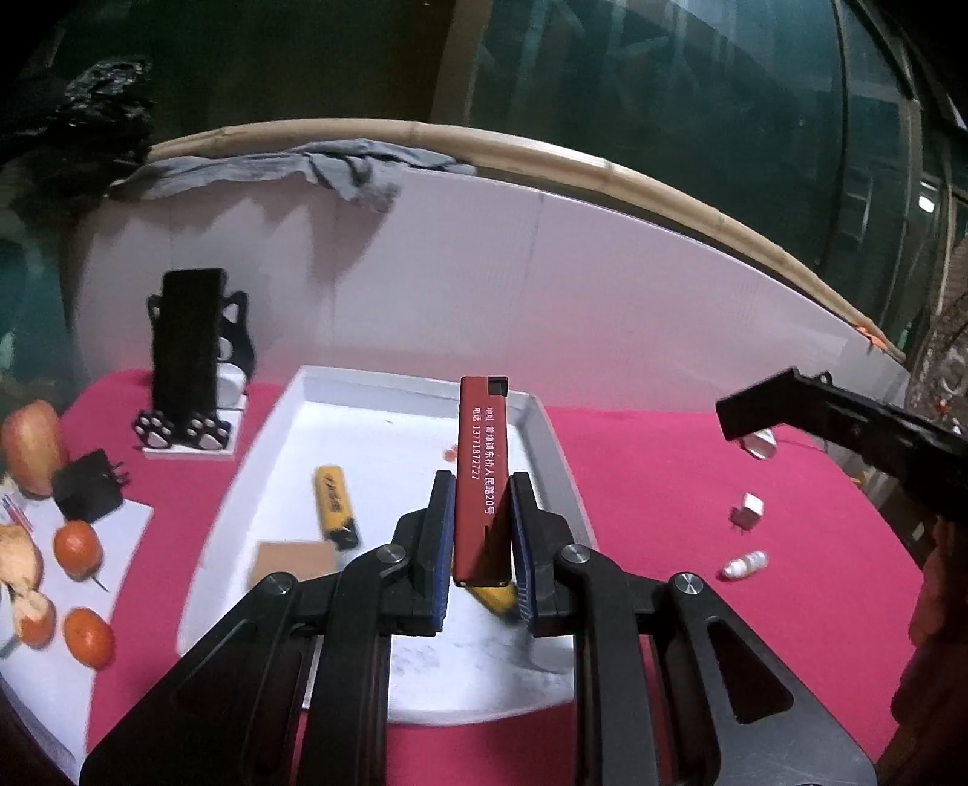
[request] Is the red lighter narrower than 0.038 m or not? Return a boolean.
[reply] True
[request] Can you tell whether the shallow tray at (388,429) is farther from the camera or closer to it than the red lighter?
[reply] Farther
